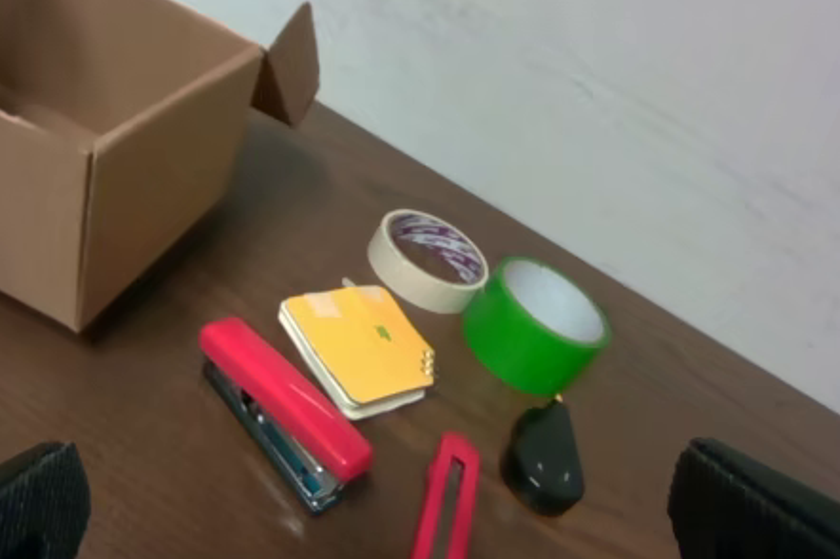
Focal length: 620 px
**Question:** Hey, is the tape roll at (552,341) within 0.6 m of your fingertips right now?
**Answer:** Yep

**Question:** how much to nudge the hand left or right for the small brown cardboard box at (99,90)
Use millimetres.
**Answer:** 169 mm to the left

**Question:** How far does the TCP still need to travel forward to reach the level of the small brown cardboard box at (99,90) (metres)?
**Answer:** About 0.310 m

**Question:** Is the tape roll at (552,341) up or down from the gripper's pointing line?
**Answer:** Down

